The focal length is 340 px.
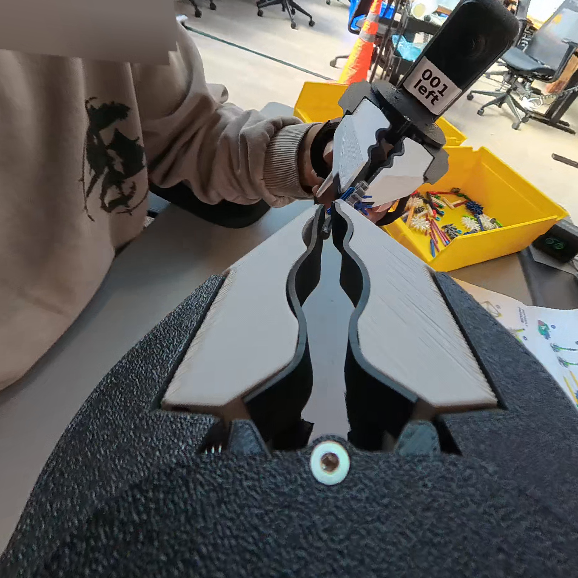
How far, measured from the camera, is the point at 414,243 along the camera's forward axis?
471 millimetres

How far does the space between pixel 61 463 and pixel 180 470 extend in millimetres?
22

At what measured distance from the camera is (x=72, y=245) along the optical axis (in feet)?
1.159

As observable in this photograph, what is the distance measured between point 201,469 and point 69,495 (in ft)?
0.068

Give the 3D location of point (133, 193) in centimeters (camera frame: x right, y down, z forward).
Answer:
(-17.6, -11.7, 40.9)

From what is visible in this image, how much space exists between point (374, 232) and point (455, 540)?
8.3 cm

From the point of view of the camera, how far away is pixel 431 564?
4.6 cm

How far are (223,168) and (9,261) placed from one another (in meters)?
0.224

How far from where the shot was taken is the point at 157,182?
0.471 meters

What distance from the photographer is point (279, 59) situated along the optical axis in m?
2.852

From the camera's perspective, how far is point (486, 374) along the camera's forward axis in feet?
0.224

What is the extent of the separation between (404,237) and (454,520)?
474mm

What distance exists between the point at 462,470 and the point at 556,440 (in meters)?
0.021

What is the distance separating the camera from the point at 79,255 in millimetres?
363

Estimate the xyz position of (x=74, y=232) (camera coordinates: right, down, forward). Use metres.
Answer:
(-0.203, -0.061, 0.353)

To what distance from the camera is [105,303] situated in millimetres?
397

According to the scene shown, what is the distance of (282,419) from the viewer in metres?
0.079

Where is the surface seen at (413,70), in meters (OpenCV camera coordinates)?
(0.098, -0.172, 0.236)
